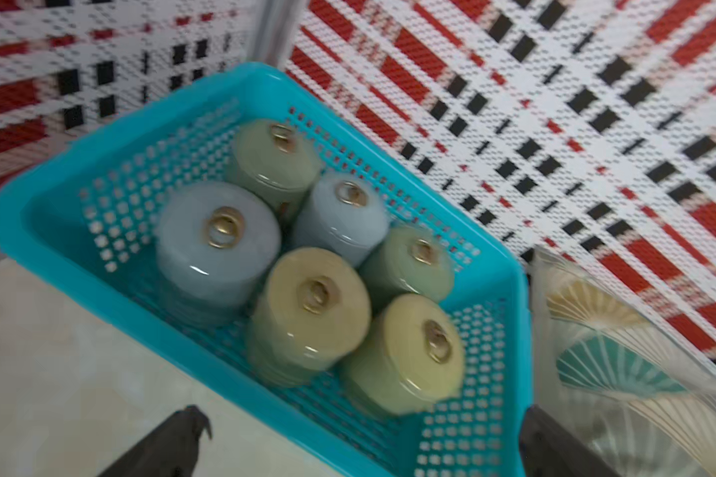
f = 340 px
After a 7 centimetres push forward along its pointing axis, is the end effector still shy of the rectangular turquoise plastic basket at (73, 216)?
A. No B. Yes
B

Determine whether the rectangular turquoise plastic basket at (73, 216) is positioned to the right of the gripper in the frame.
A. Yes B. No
B

